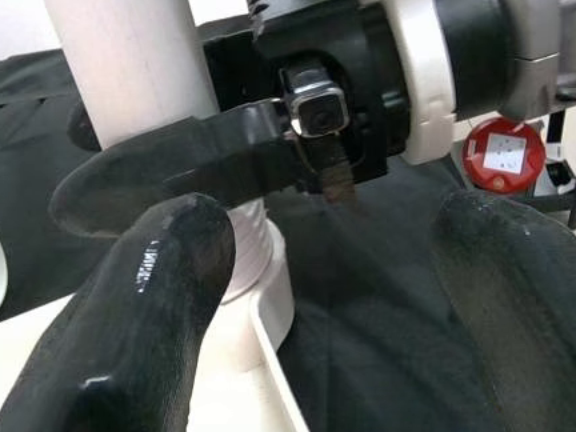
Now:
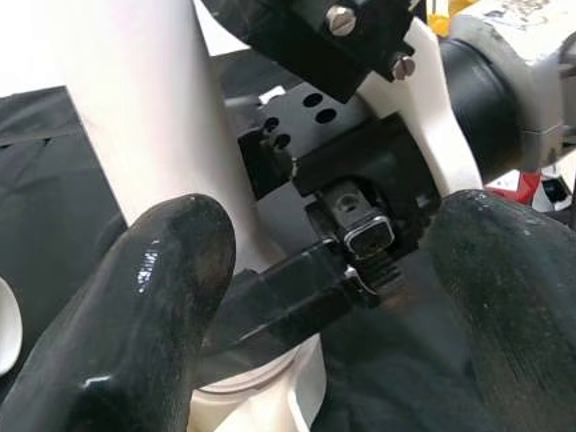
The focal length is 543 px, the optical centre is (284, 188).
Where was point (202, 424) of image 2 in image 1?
hidden
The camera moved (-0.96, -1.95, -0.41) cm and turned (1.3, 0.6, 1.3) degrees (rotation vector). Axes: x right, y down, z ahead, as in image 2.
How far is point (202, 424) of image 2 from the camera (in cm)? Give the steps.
Match in image 1: hidden, so can't triangulate
Estimated depth ~ 20.4 cm
